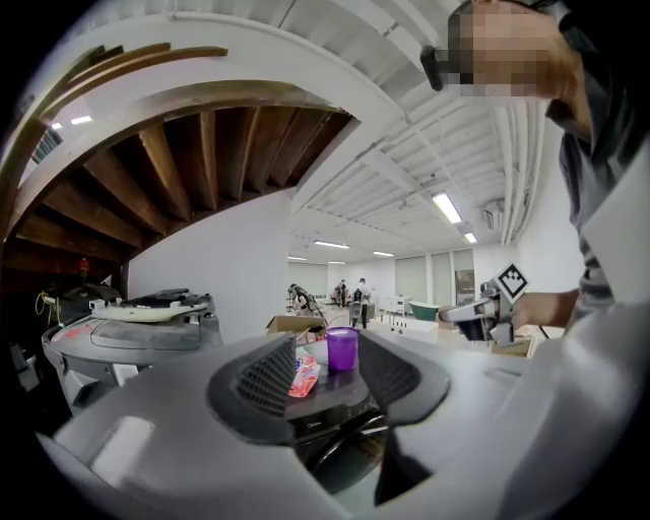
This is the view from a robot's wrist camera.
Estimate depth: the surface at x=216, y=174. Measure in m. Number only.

1.00

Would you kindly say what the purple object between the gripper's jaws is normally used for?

Holding drinks

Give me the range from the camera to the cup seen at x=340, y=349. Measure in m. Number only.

0.64

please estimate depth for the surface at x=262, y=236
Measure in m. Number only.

1.67

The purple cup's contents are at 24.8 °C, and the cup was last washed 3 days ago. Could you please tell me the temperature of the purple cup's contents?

The purple cup's contents are at 24.8 °C.

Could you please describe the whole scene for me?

A wide, fisheye view looks past a pair of dark, ridged gripper jaws toward a purple cup and a red and white packet. On the right, a person with a blurred face has a hand near a device bearing a black and white square marker. Behind them is a bright white room with more equipment, and a wooden structure with exposed beams is at the upper left.

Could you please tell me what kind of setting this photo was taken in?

It was taken indoors, in a large white-walled room with bright ceiling lights.

